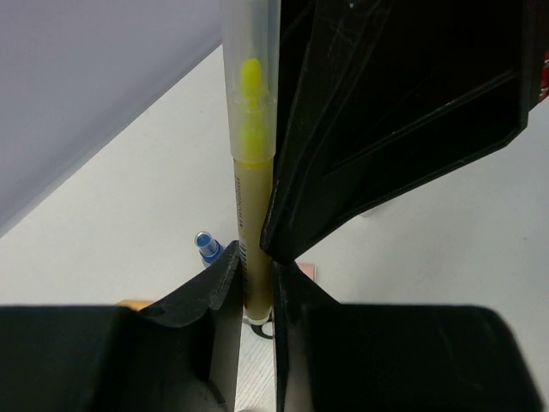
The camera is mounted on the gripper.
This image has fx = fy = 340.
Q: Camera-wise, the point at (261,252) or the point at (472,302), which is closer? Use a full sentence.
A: In the comparison between the point at (261,252) and the point at (472,302), the closer to the camera is the point at (261,252).
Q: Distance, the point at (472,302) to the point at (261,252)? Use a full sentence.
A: The vector from the point at (472,302) to the point at (261,252) has a length of 38 cm.
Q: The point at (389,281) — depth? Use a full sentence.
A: The estimated depth of the point at (389,281) from the camera is 42 cm.
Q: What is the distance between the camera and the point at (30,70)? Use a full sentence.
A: From the lens, the point at (30,70) is about 45 cm away.
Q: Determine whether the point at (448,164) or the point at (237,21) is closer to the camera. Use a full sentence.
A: Comparing the point at (448,164) and the point at (237,21), the smaller distance from the camera belongs to the point at (237,21).
